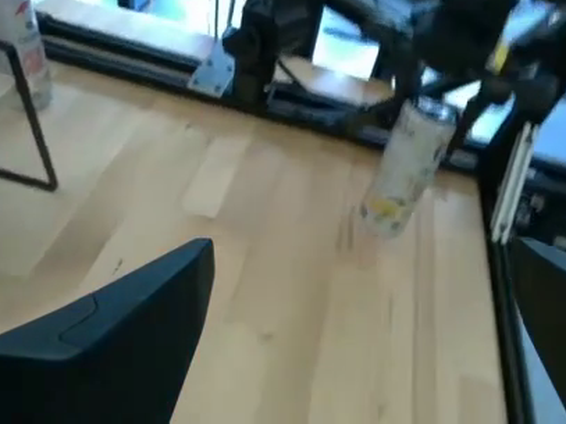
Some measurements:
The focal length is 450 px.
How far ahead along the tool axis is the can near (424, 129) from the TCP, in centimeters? Around 32.1 cm
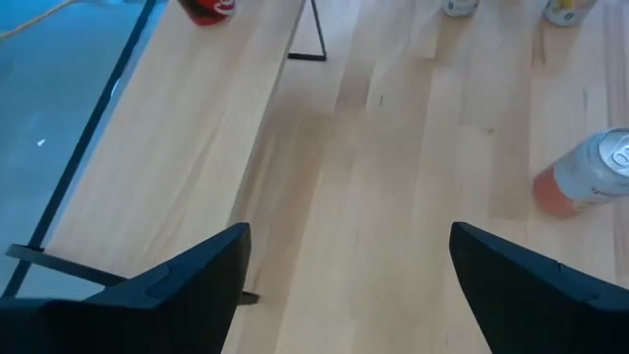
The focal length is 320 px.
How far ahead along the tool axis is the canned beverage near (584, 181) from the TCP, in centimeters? Around 20.5 cm
